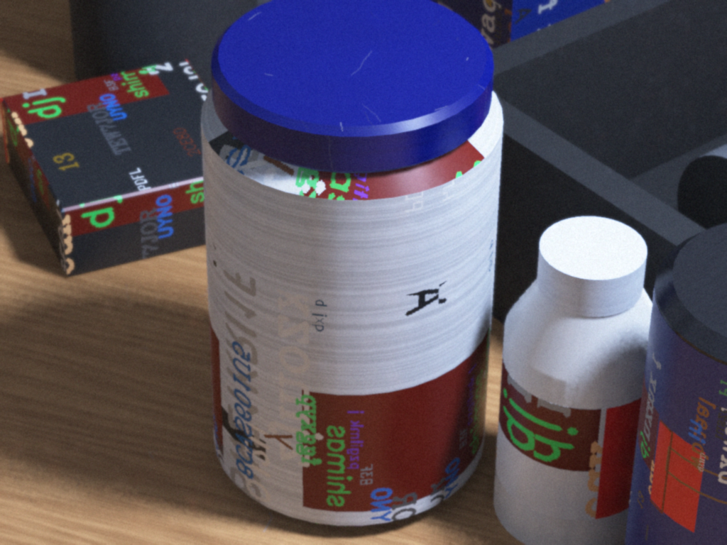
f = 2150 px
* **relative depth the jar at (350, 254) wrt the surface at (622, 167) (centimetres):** -20.8
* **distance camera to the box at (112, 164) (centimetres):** 75.6
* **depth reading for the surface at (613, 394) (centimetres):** 60.7
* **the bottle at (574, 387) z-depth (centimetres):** 60.5
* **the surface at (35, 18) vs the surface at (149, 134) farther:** surface at (35, 18)
